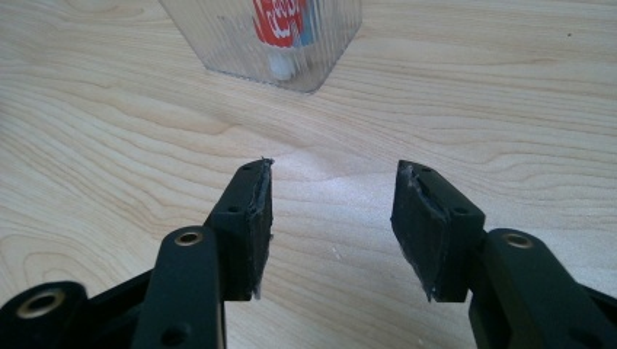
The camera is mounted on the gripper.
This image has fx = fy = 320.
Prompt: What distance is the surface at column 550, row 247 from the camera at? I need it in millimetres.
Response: 131 millimeters

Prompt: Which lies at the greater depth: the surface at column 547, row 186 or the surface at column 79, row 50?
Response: the surface at column 79, row 50

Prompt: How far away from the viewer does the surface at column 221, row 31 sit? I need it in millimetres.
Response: 188 millimeters

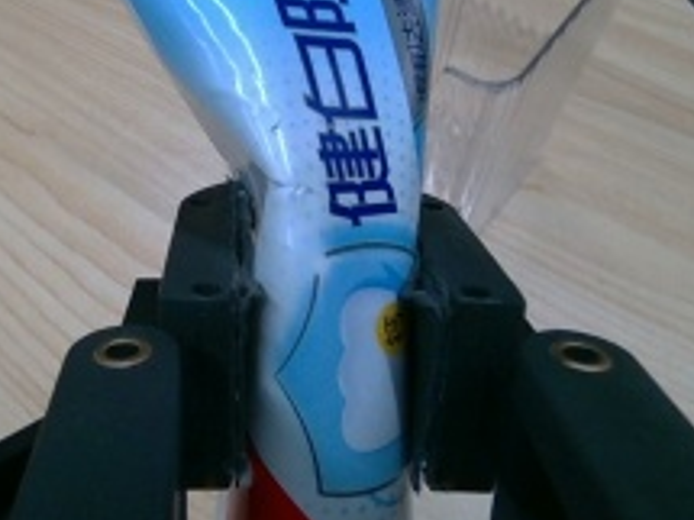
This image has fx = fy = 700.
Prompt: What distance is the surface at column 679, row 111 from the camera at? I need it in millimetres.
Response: 298 millimeters

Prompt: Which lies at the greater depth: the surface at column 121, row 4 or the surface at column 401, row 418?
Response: the surface at column 121, row 4

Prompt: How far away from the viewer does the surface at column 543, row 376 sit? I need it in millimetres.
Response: 74 millimeters

